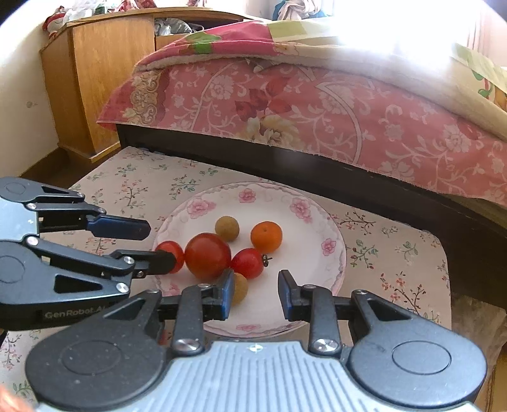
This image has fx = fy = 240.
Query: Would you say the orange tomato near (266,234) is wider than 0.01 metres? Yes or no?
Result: Yes.
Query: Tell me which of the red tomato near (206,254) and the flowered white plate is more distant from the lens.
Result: The flowered white plate.
